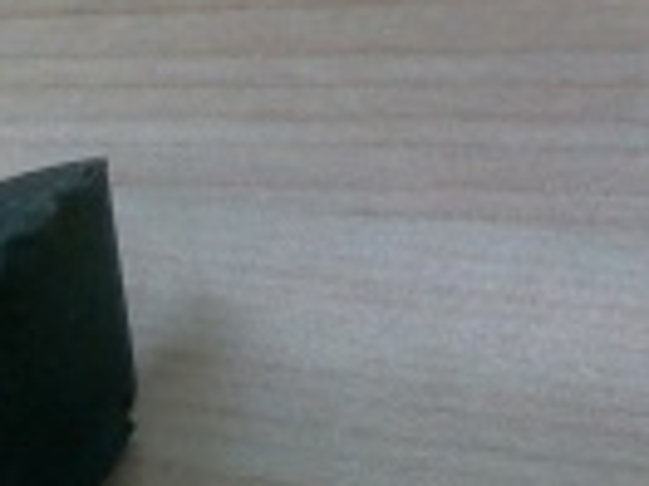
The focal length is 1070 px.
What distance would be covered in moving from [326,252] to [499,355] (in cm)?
1.9

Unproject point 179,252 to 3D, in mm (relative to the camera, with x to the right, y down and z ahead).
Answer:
(-13, 1, 108)

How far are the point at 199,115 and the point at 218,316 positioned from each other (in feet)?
0.072

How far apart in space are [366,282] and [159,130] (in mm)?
28

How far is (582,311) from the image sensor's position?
0.322ft

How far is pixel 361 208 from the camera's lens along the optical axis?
0.349ft

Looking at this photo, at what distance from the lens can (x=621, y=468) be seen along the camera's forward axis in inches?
3.64

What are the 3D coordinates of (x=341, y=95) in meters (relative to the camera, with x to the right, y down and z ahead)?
(0.002, -0.015, 0.111)

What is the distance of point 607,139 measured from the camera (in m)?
0.104

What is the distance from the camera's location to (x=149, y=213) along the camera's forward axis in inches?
4.36

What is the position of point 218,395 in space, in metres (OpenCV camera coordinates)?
(-0.009, 0.014, 0.102)

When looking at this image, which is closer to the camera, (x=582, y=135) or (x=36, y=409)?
(x=36, y=409)

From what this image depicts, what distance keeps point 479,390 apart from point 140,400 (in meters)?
0.031

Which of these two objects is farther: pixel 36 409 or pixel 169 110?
pixel 169 110

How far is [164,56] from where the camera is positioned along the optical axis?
4.60 inches

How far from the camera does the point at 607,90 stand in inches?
4.15

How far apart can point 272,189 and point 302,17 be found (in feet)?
0.066

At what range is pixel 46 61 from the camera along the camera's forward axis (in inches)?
4.69

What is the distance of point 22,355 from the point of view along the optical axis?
0.259ft

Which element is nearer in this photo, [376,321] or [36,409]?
[36,409]
